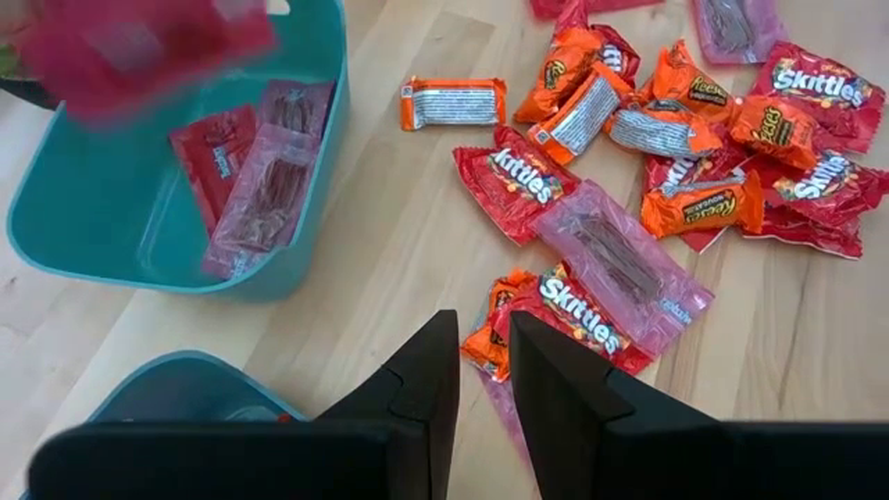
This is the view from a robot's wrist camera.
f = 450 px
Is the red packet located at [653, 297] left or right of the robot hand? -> Right.
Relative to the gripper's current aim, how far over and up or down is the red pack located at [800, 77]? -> Right 245 millimeters, up 66 millimeters.
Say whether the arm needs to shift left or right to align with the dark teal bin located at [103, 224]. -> Left.
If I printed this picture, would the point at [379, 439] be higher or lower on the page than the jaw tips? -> Lower.
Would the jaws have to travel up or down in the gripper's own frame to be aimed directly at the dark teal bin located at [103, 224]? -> Down.
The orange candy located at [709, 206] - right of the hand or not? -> Yes.
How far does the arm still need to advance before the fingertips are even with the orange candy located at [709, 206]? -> 178 millimeters.
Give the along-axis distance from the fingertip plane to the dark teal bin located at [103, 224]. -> 169 millimeters.
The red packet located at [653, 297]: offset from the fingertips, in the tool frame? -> Right 118 millimeters, down 67 millimeters, forward 159 millimeters.
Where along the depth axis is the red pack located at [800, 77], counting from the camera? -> 323 millimeters.
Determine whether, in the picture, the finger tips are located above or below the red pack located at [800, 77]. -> Below.
